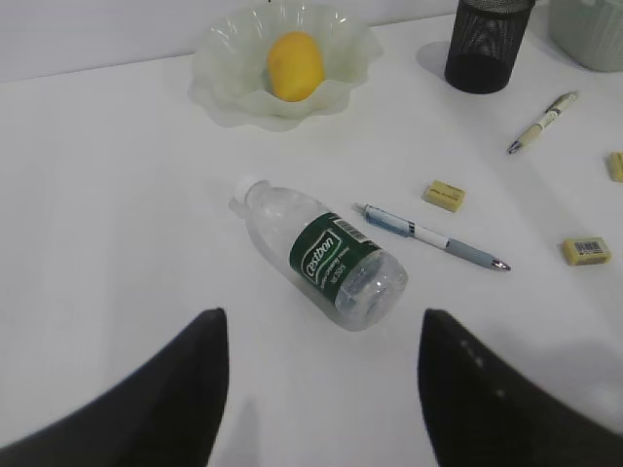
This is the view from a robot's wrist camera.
(1) Give me the width of the smooth yellow-orange mango, please.
Solution: 2.5 inches
(2) Give an estimate of the distance between the smooth yellow-orange mango at <295, 58> and the bottle at <355, 274>.
Solution: 11.5 inches
(3) Could a parallel gripper set to 1 inch close around the bottle?
Solution: no
(4) camera to the smooth yellow-orange mango distance pls
Solution: 21.2 inches
